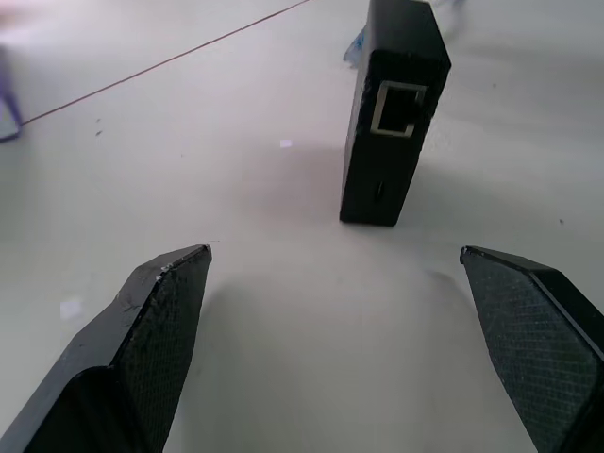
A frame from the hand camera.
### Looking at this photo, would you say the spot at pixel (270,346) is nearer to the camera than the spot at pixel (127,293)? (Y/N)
N

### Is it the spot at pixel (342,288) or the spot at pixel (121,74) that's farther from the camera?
spot at pixel (121,74)

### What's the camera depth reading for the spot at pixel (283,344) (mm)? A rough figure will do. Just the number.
98

